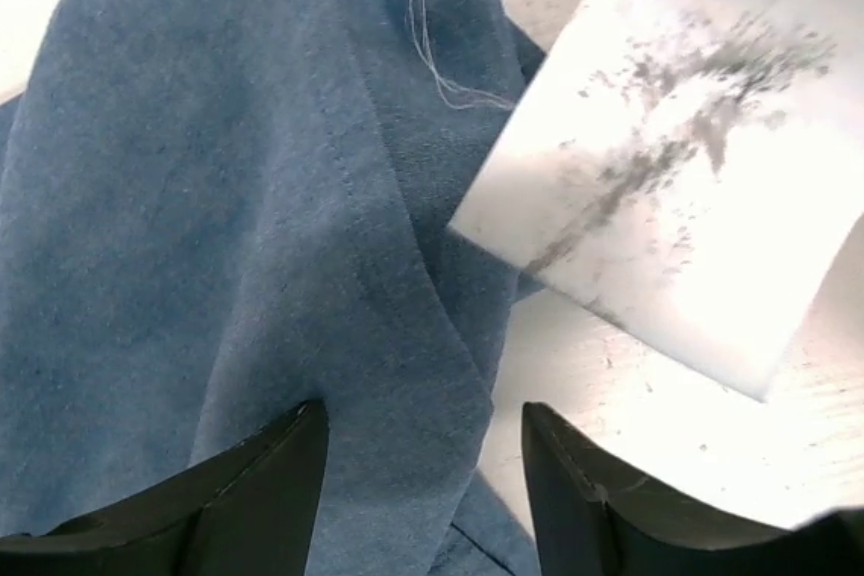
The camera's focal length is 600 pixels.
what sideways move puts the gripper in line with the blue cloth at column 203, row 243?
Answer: 5.8 centimetres to the left
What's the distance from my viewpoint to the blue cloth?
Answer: about 15.8 centimetres
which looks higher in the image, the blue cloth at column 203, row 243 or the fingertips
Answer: the blue cloth at column 203, row 243
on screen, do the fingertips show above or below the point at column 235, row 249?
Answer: below
